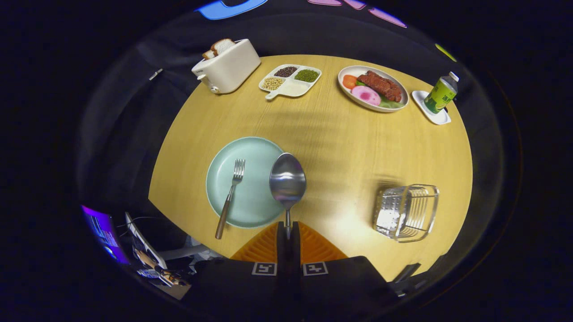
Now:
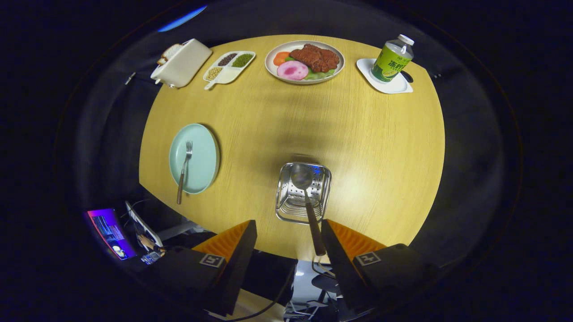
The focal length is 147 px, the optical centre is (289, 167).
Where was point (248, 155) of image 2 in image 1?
[330, 183]
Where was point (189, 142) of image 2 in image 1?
[239, 161]
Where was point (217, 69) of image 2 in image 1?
[278, 79]
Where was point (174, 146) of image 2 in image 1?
[216, 163]
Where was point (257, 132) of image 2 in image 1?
[341, 157]
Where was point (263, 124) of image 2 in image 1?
[347, 149]
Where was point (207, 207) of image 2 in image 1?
hidden
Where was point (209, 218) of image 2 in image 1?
hidden
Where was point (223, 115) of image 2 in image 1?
[293, 132]
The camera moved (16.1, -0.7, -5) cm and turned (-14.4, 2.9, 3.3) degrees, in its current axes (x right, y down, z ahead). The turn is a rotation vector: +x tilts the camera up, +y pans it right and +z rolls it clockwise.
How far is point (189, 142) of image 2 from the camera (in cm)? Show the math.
In image 1: (239, 161)
Lens distortion: too large to triangulate
Estimated depth ≈ 35.3 cm
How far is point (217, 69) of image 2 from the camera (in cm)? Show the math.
In image 1: (278, 79)
Lens distortion: too large to triangulate
Estimated depth ≈ 32.9 cm
